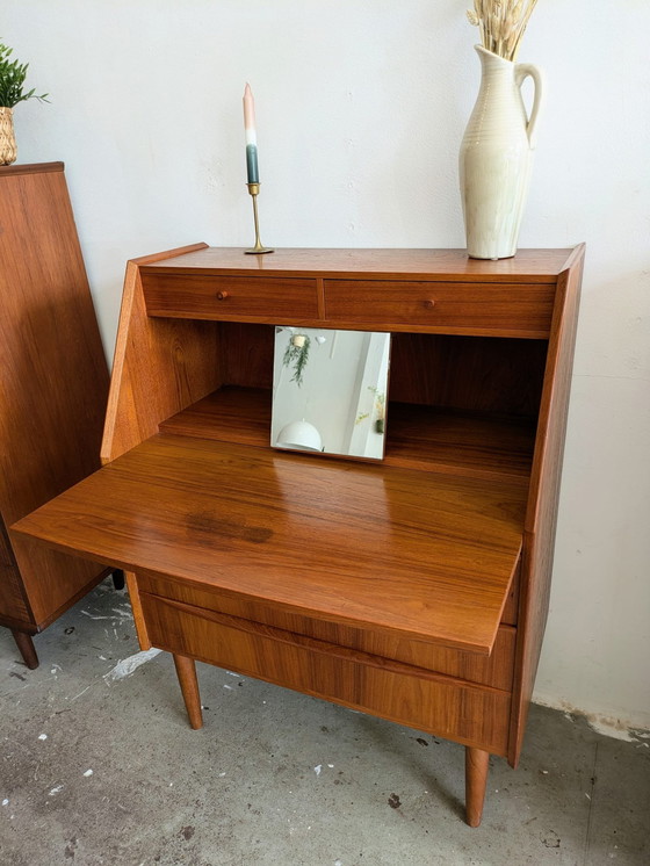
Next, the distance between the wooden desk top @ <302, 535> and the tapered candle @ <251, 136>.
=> about 0.77 m
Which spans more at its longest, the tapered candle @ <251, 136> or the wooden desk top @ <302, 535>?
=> the wooden desk top
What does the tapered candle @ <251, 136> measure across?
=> about 0.02 m
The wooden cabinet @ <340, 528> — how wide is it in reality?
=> about 0.87 m
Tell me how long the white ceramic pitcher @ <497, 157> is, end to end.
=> about 0.32 m
